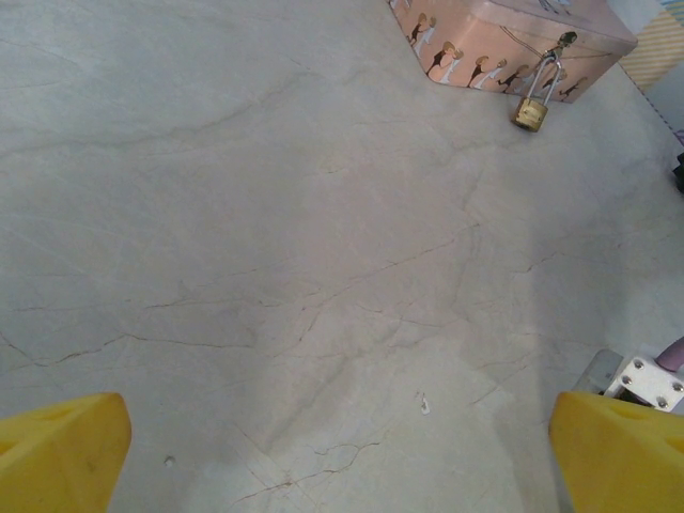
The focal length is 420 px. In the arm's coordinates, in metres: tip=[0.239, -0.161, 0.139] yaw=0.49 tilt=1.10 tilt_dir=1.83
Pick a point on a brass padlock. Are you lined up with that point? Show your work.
Brass padlock: at (530, 112)
Spot straight below the gripper: (230, 478)
Gap right in the image ≈ 0.253 m
Gap up in the image ≈ 0.338 m
Image right, in the arm's axes = (cos(yaw), sin(yaw)) = (cos(0.49), sin(0.49)) = (0.882, 0.471)
Image up, in the arm's axes = (-sin(yaw), cos(yaw)) = (-0.471, 0.882)
Move = gap right * image right + gap up * image up = 0.253 * (0.882, 0.471) + 0.338 * (-0.471, 0.882) = (0.064, 0.417) m
Goal = tip + move = (0.239, -0.161) + (0.064, 0.417) = (0.303, 0.256) m
Length of the move = sqrt(0.064^2 + 0.417^2) = 0.422 m
Lined up (within 0.02 m)? 0.422 >= 0.02, so no
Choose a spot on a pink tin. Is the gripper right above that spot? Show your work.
Pink tin: at (485, 45)
Spot straight below the gripper: (230, 478)
Gap right in the image ≈ 0.175 m
Gap up in the image ≈ 0.358 m
Image right, in the arm's axes = (cos(yaw), sin(yaw)) = (cos(0.49), sin(0.49)) = (0.882, 0.471)
Image up, in the arm's axes = (-sin(yaw), cos(yaw)) = (-0.471, 0.882)
Move = gap right * image right + gap up * image up = 0.175 * (0.882, 0.471) + 0.358 * (-0.471, 0.882) = (-0.014, 0.398) m
Goal = tip + move = (0.239, -0.161) + (-0.014, 0.398) = (0.225, 0.237) m
Length of the move = sqrt((-0.014)^2 + 0.398^2) = 0.398 m
Lined up (within 0.02 m)? 0.398 >= 0.02, so no
